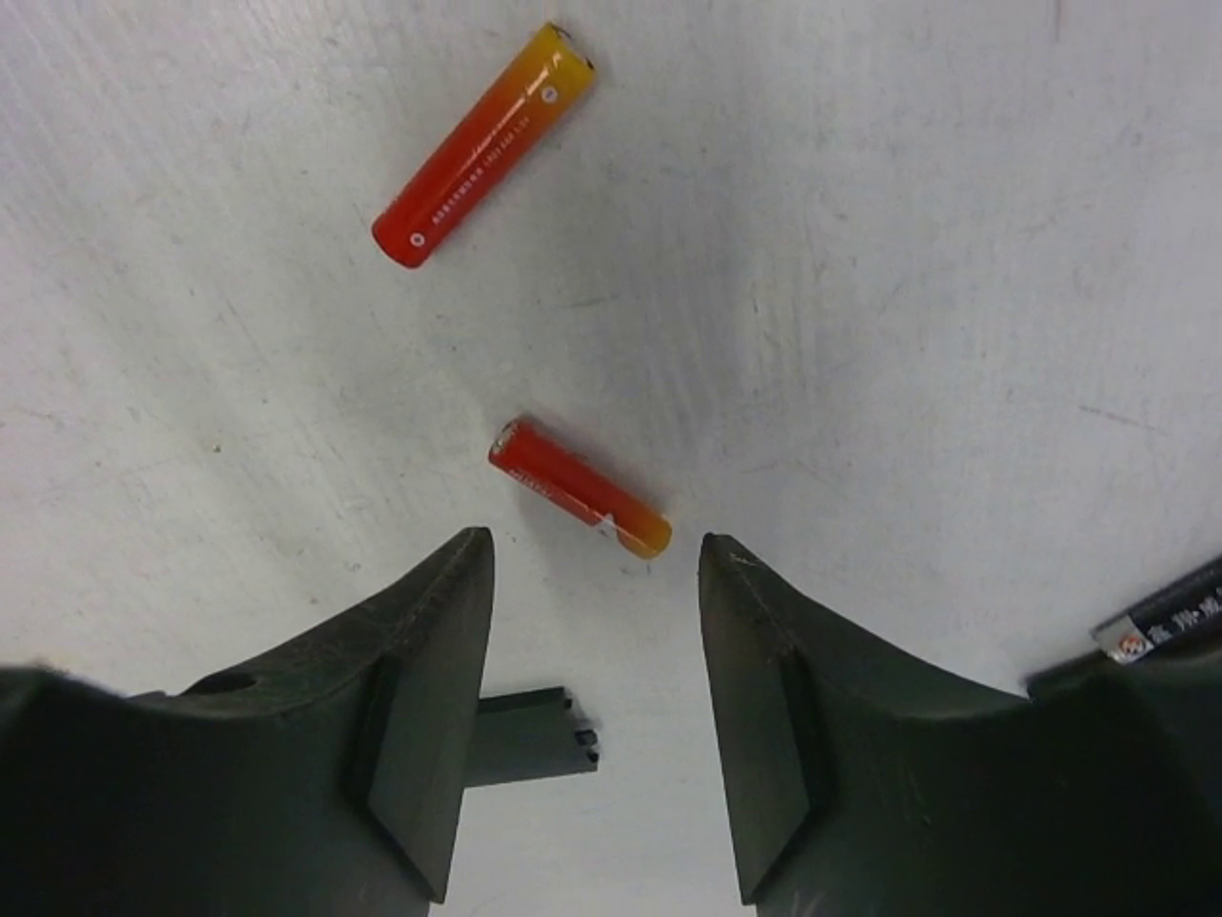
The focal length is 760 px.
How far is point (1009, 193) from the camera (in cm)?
12.4
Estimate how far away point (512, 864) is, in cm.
28.1
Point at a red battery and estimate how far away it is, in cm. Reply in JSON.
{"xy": [524, 453], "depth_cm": 15.1}
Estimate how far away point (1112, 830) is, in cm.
3.6
